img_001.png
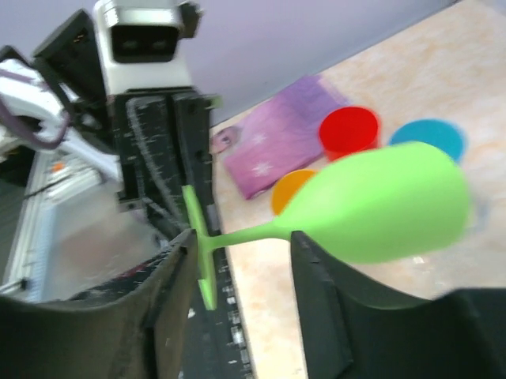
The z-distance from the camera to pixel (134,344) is 63 mm.
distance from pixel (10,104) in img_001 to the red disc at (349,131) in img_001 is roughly 473 mm
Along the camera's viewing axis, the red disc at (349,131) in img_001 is 462 mm out.
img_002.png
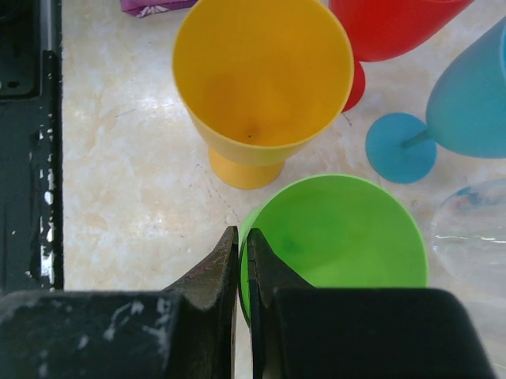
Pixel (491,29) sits 164 mm from the camera.
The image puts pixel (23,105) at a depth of 290 mm.
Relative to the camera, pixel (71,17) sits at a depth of 308 mm.
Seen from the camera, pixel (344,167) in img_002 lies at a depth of 308 mm.
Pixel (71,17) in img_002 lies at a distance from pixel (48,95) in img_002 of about 85 mm.
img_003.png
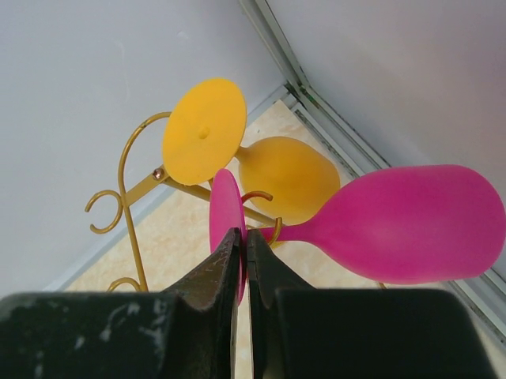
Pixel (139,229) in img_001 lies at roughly 700 mm from the camera.
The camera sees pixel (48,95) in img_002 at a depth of 293 mm.
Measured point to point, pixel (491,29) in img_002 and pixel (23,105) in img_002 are 367 mm apart.
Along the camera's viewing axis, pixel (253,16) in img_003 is 470 mm out.
